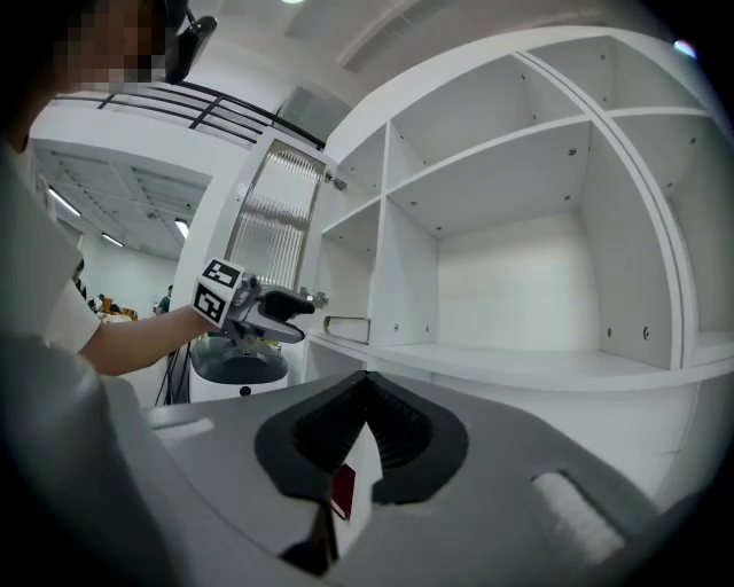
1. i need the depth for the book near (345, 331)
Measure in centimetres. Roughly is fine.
Looks like 35 centimetres.
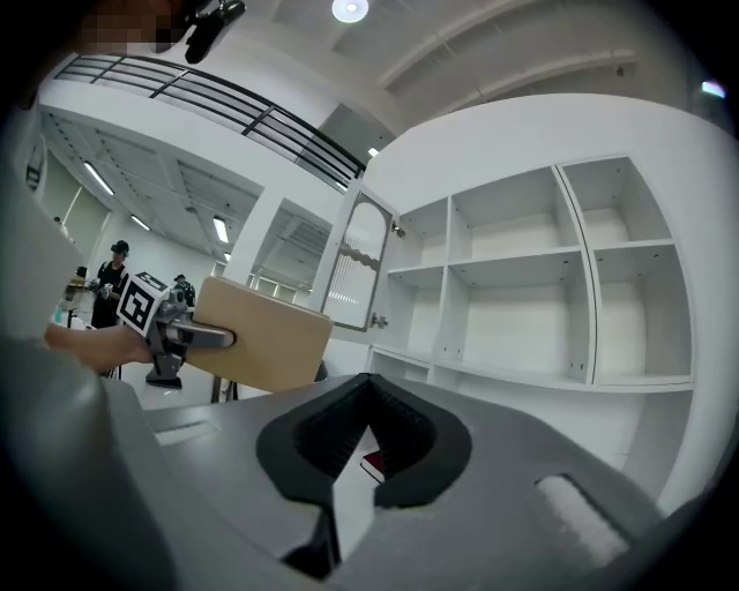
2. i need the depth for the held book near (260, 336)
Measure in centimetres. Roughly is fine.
Looks like 24 centimetres.
